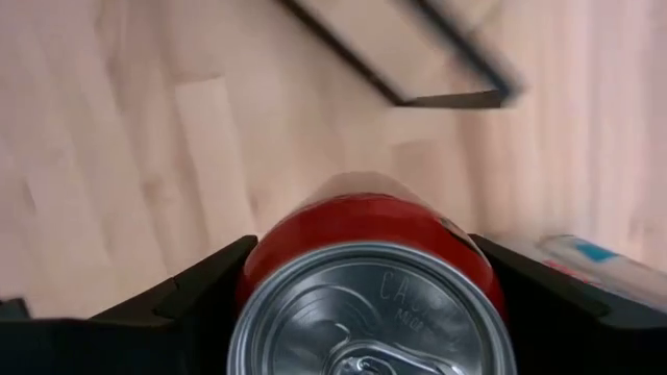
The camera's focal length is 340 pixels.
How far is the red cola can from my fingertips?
Distance is 1.5 inches.
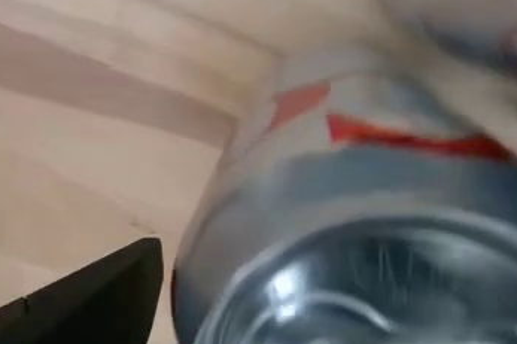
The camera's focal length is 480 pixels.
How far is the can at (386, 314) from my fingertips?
Distance is 1.6 inches.
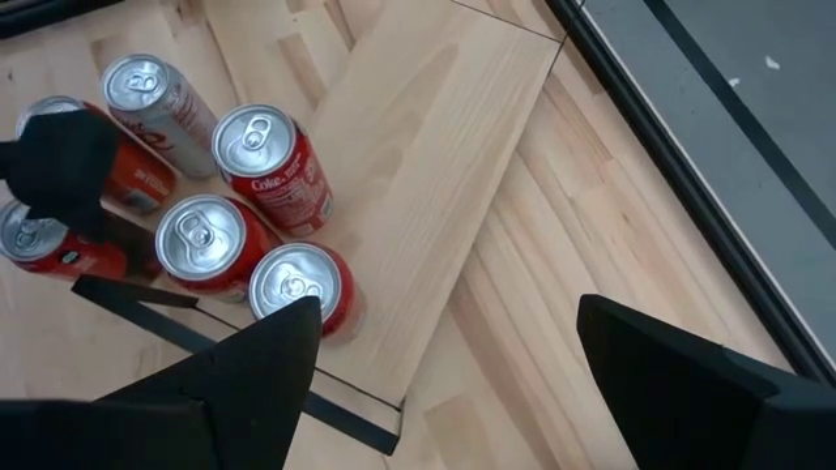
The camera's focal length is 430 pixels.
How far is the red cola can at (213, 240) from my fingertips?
Distance is 8.0 inches.
